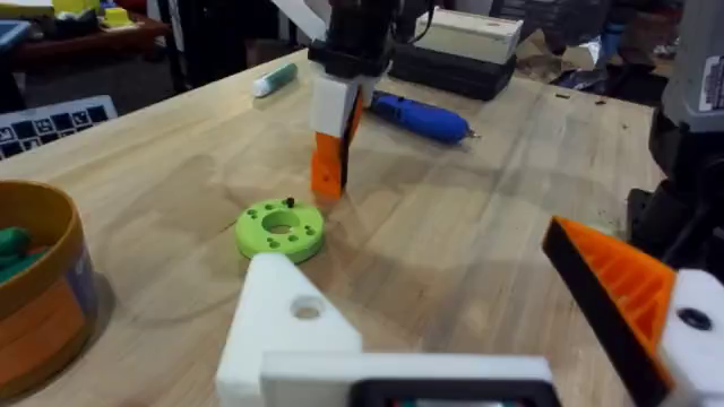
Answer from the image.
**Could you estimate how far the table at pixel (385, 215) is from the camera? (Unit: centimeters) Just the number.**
47.4

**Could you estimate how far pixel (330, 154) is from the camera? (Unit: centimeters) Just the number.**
45.8

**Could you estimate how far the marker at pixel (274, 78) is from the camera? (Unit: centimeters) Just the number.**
73.9

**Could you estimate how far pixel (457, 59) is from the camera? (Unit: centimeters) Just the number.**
78.9

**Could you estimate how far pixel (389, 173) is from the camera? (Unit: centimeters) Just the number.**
54.8

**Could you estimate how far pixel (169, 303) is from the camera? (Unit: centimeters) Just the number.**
35.2

